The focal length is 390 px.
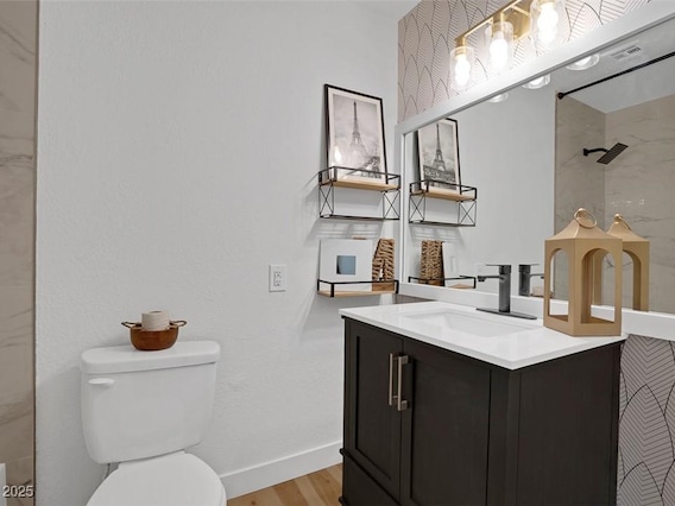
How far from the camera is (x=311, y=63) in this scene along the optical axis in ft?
6.29

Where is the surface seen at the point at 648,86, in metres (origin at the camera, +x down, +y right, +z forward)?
(-0.49, 0.92, 1.12)

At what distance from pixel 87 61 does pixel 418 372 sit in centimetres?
164

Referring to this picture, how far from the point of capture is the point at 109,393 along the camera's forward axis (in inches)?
51.7

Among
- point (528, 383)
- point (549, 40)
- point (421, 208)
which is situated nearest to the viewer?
point (528, 383)

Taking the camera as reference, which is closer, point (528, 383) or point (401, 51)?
point (528, 383)

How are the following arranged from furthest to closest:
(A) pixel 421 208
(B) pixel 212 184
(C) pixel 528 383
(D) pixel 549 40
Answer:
(A) pixel 421 208 > (B) pixel 212 184 > (D) pixel 549 40 > (C) pixel 528 383

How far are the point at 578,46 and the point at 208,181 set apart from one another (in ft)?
4.83

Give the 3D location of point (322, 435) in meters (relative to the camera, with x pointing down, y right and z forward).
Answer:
(0.93, -0.07, 1.98)

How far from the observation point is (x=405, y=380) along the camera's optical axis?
1.22 meters

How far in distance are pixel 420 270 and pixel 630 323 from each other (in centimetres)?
104

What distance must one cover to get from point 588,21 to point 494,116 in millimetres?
445

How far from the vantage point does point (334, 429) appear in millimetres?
2011

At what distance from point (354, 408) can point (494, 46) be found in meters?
1.53

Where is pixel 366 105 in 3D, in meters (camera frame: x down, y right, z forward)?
(-0.79, 0.16, 2.06)

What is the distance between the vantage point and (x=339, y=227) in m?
2.01

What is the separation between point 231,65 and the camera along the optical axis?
1726 mm

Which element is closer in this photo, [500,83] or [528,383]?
[528,383]

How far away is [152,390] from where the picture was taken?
4.50ft

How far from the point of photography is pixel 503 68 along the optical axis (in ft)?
5.07

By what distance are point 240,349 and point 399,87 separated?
1.64 metres

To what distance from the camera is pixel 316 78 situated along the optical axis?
6.34 ft

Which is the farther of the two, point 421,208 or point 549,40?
point 421,208
